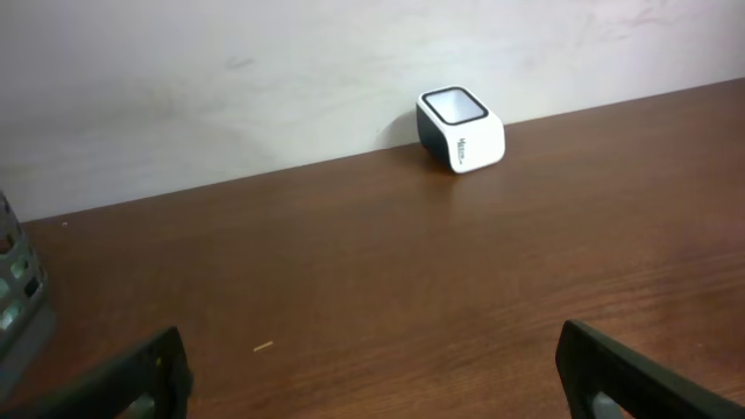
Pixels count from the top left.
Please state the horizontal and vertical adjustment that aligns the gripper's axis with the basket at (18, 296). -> left by 30.7 cm / down by 13.6 cm
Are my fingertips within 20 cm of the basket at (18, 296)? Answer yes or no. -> no
